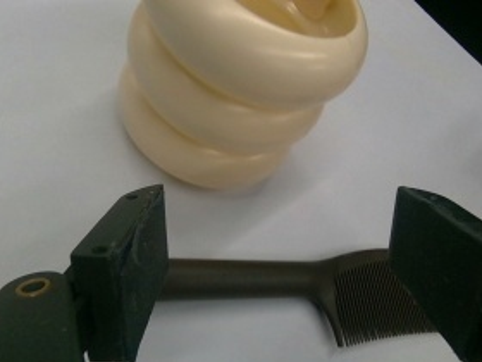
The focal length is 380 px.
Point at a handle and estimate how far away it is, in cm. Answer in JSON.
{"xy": [202, 280], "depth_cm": 16.8}
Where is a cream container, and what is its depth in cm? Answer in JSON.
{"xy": [240, 64], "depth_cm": 13.4}
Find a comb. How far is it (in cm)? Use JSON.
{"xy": [348, 283], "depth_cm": 20.7}
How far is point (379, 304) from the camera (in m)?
0.21
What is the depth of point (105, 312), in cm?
7.2
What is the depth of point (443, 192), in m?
0.30
